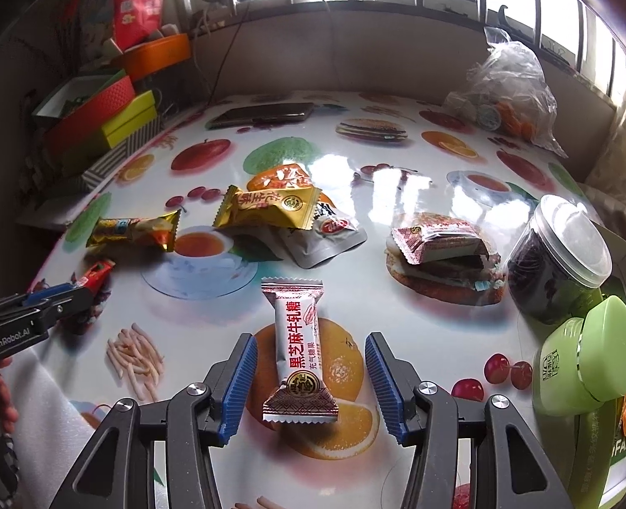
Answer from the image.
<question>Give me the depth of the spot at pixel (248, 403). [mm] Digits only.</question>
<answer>111</answer>
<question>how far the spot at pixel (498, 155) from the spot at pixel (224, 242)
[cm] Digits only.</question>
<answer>36.4</answer>
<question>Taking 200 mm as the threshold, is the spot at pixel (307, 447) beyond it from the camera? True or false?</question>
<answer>false</answer>
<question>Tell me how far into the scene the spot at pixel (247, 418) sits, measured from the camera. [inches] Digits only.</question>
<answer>4.2</answer>
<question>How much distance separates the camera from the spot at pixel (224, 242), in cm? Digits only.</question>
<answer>18.4</answer>
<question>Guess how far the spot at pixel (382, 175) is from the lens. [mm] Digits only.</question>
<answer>228</answer>
